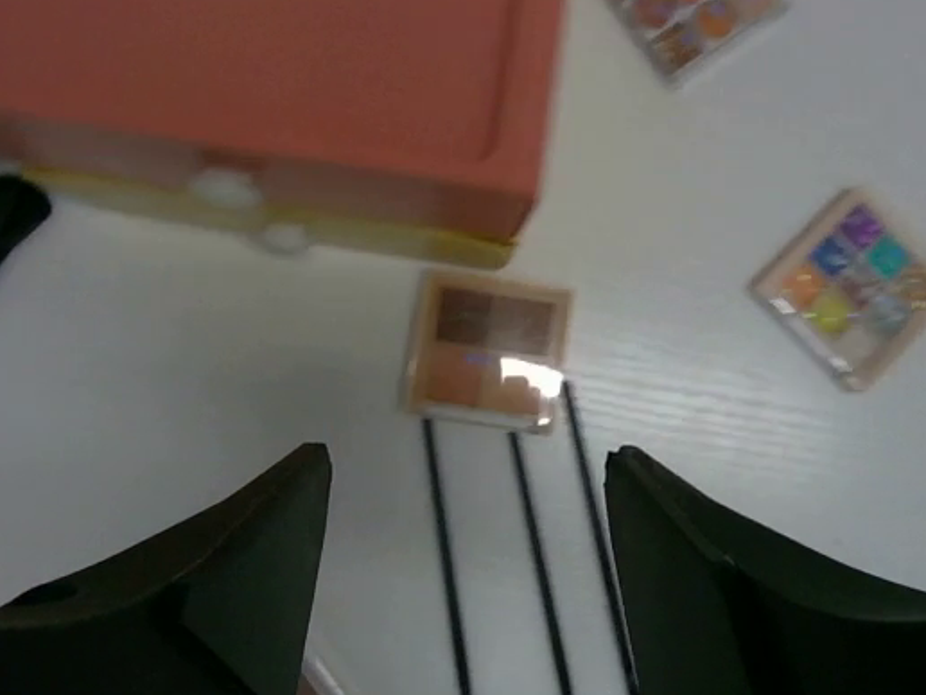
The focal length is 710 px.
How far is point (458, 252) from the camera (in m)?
0.296
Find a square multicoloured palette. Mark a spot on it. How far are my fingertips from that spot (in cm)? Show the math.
Where the fingertips would meet: at (466, 458), depth ≈ 14.9 cm
Square multicoloured palette: at (851, 288), depth ≈ 32.9 cm
Ahead = object depth - fingertip depth = 32.9 - 14.9 = 18.0 cm
Right of the fingertips ≈ 17.7 cm
Down from the fingertips ≈ -5.3 cm
Straight-line distance = √(ahead² + right² + down²) = √(18.0² + 17.7² + (-5.3)²) = 25.8 cm
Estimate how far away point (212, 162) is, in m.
0.201
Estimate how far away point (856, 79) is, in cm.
33.5
